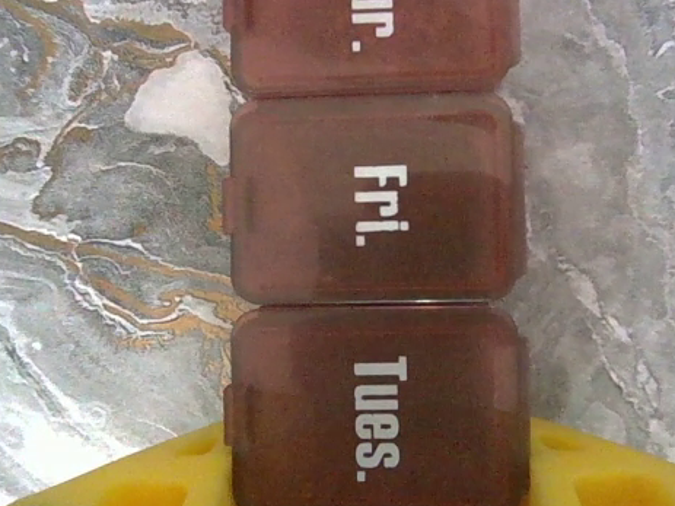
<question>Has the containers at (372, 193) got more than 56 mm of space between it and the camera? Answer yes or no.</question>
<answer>yes</answer>
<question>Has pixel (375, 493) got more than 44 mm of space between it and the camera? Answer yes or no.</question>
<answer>yes</answer>
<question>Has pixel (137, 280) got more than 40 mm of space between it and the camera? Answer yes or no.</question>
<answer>yes</answer>
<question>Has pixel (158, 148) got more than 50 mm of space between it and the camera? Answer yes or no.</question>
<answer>yes</answer>
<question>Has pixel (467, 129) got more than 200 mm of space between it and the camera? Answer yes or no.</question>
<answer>no</answer>
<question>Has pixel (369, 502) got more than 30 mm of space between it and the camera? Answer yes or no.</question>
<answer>yes</answer>
